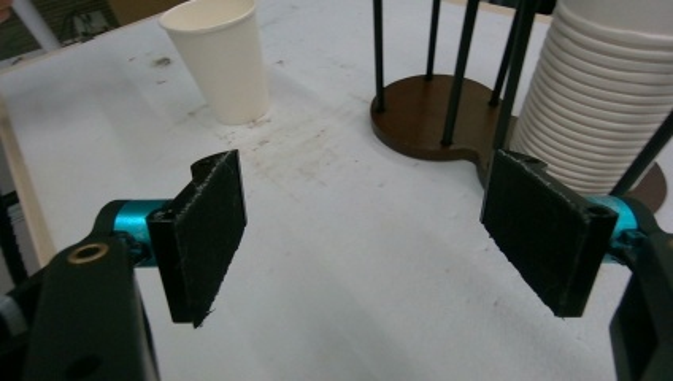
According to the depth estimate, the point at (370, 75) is 35.0 cm from the camera.
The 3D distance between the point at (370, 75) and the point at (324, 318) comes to 25.2 cm.
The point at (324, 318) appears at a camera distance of 18.2 cm.
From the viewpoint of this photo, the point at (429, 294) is 18.5 cm away.
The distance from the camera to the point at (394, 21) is 43.9 cm.
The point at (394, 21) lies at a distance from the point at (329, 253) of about 35.1 cm.
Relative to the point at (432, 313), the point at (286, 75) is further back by 19.1 cm.
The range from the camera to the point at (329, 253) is 20.9 cm.
